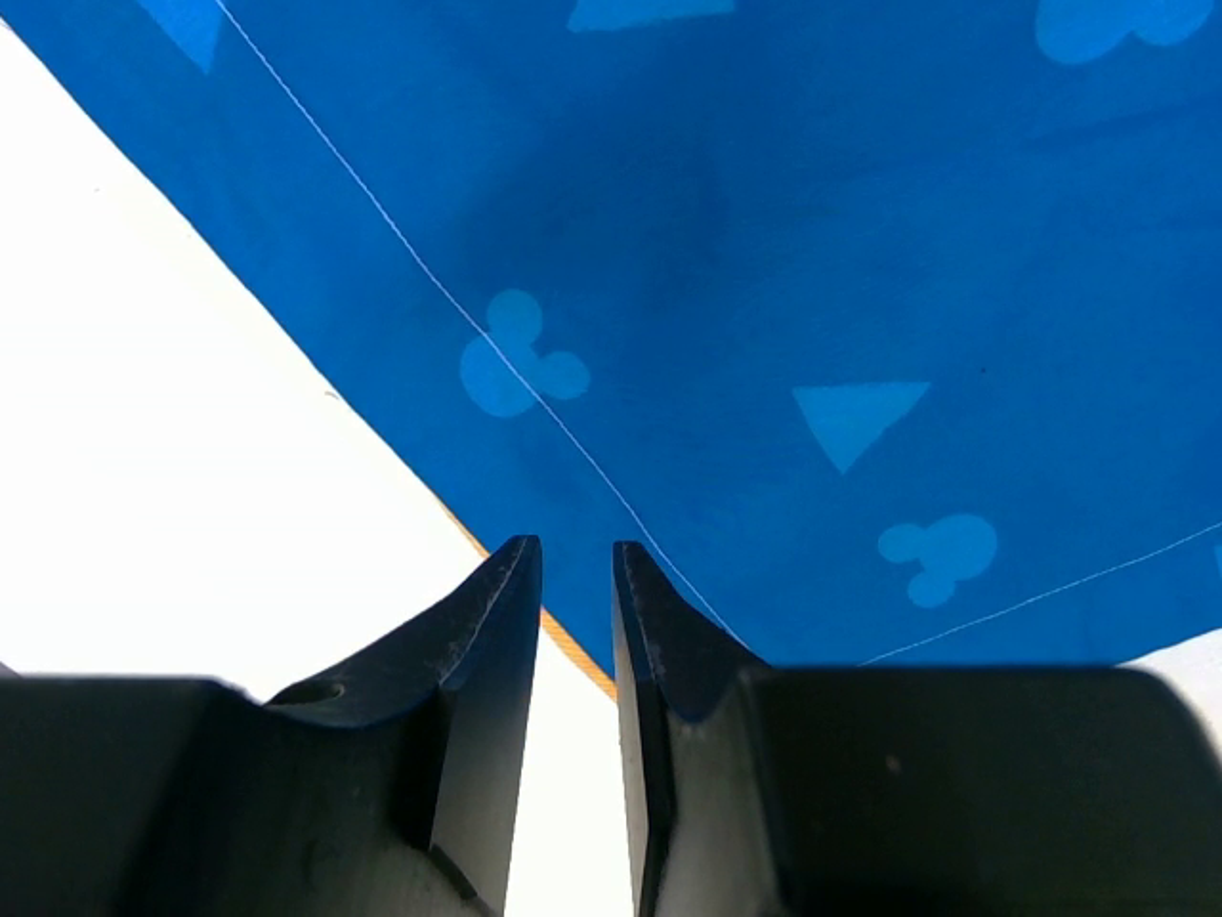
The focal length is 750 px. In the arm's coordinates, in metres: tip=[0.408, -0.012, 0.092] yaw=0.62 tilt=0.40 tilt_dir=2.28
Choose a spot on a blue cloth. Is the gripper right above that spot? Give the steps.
Blue cloth: at (846, 281)
Where the gripper would land: (594, 418)
Error right in the picture ≈ 0.063 m
Error up in the picture ≈ 0.041 m
Picture right, in the arm's axes = (cos(yaw), sin(yaw)) = (cos(0.62), sin(0.62)) = (0.814, 0.581)
Picture up, in the arm's axes = (-sin(yaw), cos(yaw)) = (-0.581, 0.814)
Move = error right × picture right + error up × picture up = 0.063 × (0.814, 0.581) + 0.041 × (-0.581, 0.814) = (0.027, 0.070) m
Target = tip + move = (0.408, -0.012) + (0.027, 0.070) = (0.435, 0.058) m
Length of the move = √(0.027² + 0.070²) = 0.075 m
Lined up (within 0.02 m)? 0.075 ≥ 0.02, so no
